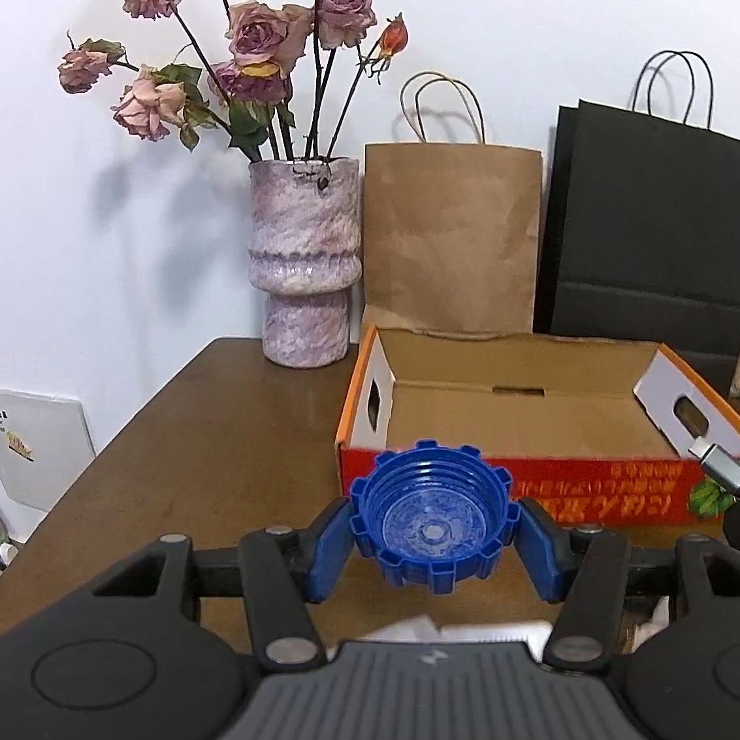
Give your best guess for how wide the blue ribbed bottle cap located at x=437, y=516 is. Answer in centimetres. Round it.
5 cm

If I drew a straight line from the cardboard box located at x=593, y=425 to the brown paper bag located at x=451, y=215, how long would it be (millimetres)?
277 mm

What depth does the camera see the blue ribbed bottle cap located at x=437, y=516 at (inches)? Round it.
6 in

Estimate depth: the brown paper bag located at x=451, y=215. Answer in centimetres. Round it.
53 cm

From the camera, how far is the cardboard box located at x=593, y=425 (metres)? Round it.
0.49 m

